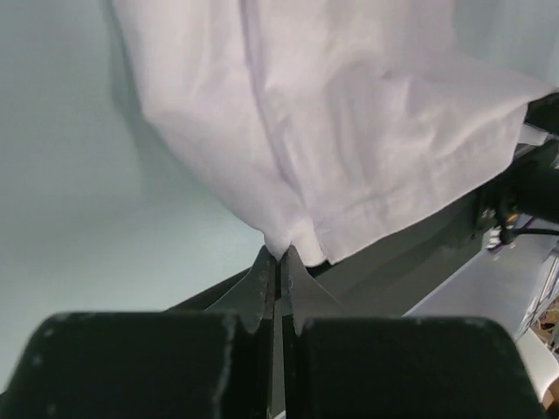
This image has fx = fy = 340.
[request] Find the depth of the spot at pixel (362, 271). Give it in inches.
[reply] 11.2 inches.
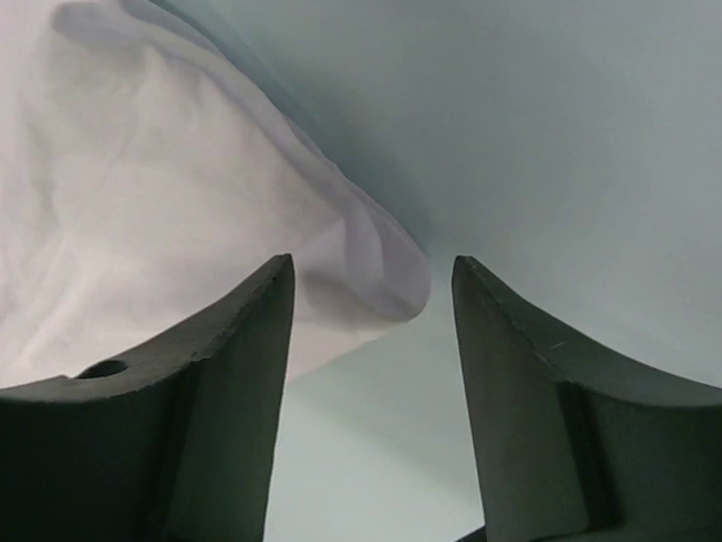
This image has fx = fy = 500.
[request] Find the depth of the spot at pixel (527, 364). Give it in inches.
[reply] 3.2 inches.
